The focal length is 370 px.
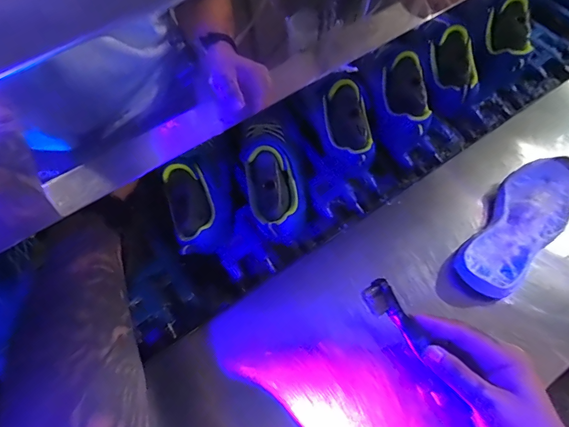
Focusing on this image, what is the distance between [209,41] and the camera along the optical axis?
55.3 cm

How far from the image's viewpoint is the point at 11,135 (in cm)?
28.6

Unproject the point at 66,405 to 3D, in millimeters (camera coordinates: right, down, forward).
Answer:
(-123, 107, 214)

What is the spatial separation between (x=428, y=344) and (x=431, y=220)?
0.165 meters

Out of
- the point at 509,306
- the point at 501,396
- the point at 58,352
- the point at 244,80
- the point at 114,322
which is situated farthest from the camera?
the point at 244,80

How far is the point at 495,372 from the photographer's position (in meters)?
0.330

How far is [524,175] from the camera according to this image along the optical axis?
454 mm

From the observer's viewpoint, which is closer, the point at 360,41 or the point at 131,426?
the point at 131,426

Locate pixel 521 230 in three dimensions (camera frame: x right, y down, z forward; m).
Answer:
(0.269, 0.017, 0.437)

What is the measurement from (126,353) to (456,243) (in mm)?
366

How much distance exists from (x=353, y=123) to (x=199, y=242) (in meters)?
0.231

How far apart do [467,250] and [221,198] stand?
0.287 m

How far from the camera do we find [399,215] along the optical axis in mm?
458

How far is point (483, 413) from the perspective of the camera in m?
0.322

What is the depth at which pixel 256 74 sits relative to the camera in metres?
0.477

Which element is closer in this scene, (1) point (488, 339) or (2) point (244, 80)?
(1) point (488, 339)

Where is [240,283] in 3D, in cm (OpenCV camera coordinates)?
(-5.5, 8.5, 47.1)

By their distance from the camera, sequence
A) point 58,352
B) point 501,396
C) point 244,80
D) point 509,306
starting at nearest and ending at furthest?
1. point 58,352
2. point 501,396
3. point 509,306
4. point 244,80

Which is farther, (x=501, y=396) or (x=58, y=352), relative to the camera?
(x=501, y=396)

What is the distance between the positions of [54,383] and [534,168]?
1.685 ft

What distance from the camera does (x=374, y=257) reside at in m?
0.450

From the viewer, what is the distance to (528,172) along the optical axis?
453 mm

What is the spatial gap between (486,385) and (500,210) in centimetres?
20.4
